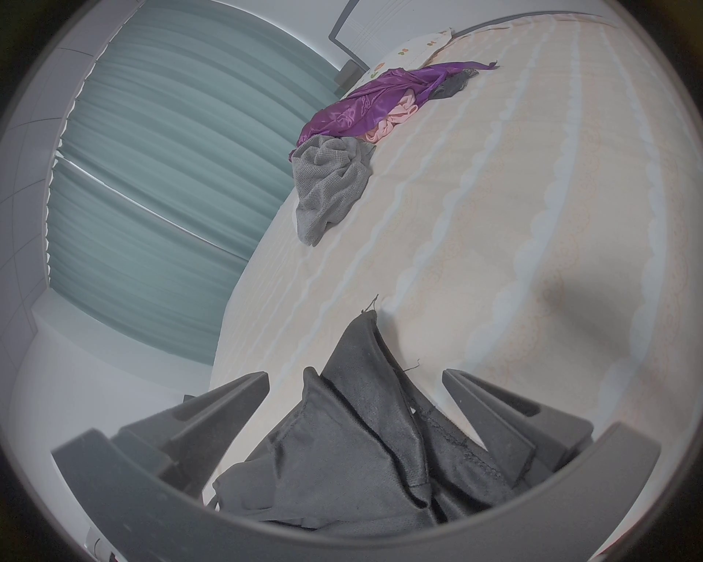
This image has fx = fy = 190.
Between the spot at pixel x=285, y=212 and the spot at pixel x=290, y=360, the one that lies farther from the camera is the spot at pixel x=285, y=212.
Between the spot at pixel x=307, y=200 and the spot at pixel x=191, y=217, the one that lies farther from the camera is the spot at pixel x=191, y=217.
Between the spot at pixel x=290, y=182 and the spot at pixel x=521, y=280, the one that lies farther from the camera is the spot at pixel x=290, y=182.
